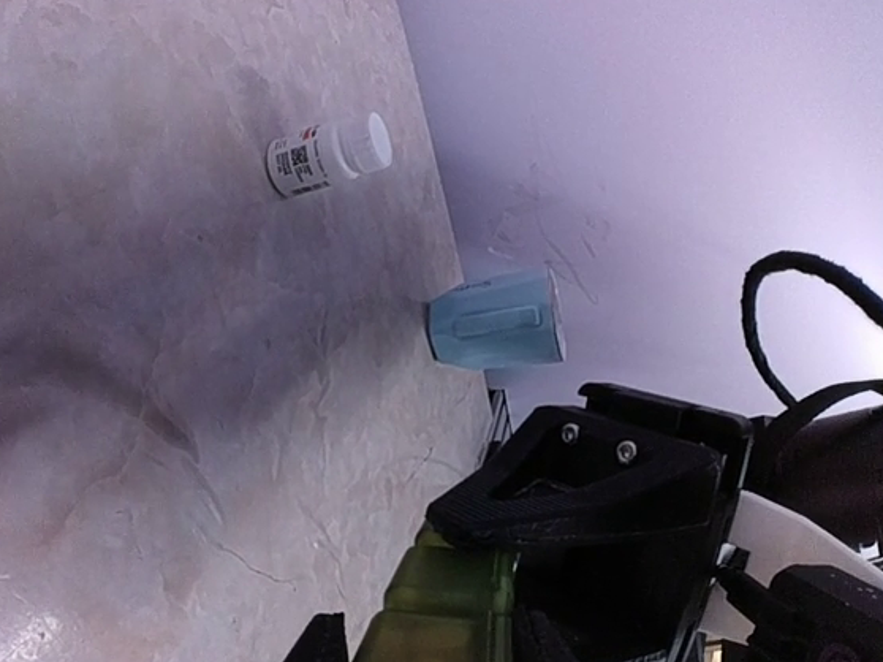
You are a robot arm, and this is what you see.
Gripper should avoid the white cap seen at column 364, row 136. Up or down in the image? down
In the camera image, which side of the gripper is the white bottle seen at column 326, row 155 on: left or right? left
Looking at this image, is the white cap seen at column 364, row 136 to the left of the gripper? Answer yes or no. yes
